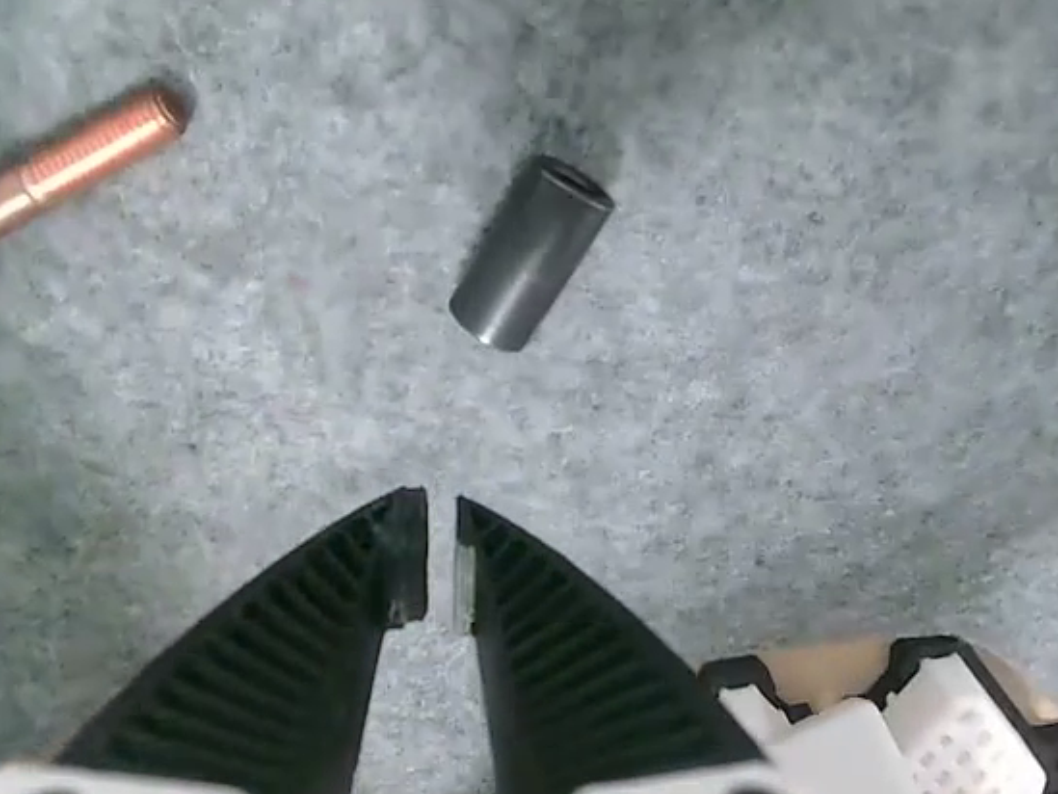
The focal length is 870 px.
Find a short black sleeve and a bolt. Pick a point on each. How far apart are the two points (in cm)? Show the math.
Short black sleeve: pixel (529, 251), depth ≈ 16.0 cm
Bolt: pixel (8, 203), depth ≈ 15.6 cm
Offset across the image ≈ 9.3 cm
Depth offset = 16.0 − 15.6 = 0.4 cm
Distance = √(offset across the image² + depth offset²) = √(9.3² + 0.4²) = 9.3 cm
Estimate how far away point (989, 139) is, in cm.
16.9
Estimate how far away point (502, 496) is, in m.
0.205
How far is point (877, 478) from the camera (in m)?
0.209
